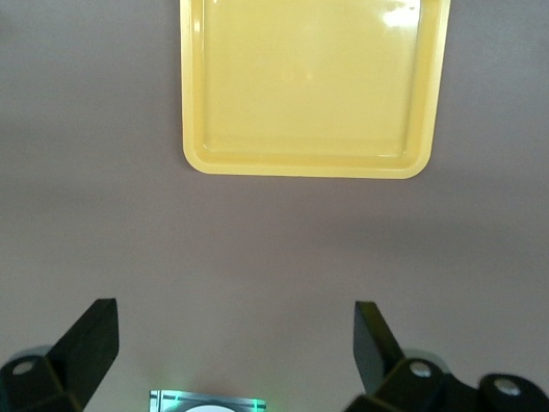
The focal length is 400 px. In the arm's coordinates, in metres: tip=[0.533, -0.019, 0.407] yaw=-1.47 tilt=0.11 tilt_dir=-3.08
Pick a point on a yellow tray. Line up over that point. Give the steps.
Yellow tray: pixel (313, 69)
Where the gripper would land: (257, 140)
Offset right in the image ≈ 0.077 m
Offset up in the image ≈ 0.097 m
Image right, in the arm's axes = (cos(yaw), sin(yaw)) = (cos(-1.47), sin(-1.47)) = (0.101, -0.995)
Image up, in the arm's axes = (-sin(yaw), cos(yaw)) = (0.995, 0.101)
Move = offset right × image right + offset up × image up = 0.077 × (0.101, -0.995) + 0.097 × (0.995, 0.101) = (0.104, -0.067) m
Target = tip + move = (0.533, -0.019) + (0.104, -0.067) = (0.637, -0.086) m
Distance to move = √(0.104² + (-0.067)²) = 0.124 m
Lined up before moving (within 0.02 m)? 0.124 ≥ 0.02, so no
